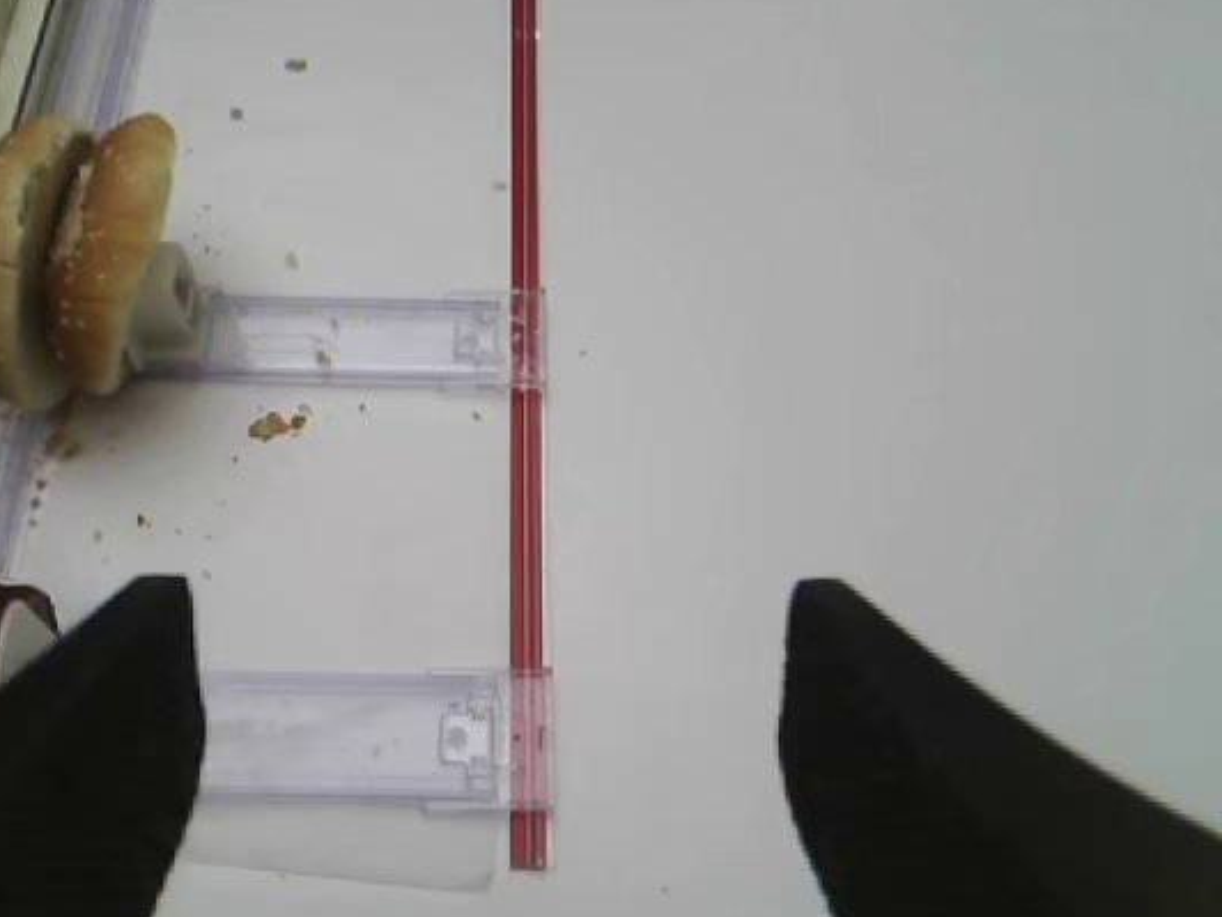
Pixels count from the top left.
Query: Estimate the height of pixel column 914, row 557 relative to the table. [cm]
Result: 0.0
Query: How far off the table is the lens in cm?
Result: 33.4
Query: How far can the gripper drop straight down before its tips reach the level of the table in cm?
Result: 21.5
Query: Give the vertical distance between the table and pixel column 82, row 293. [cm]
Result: 7.0
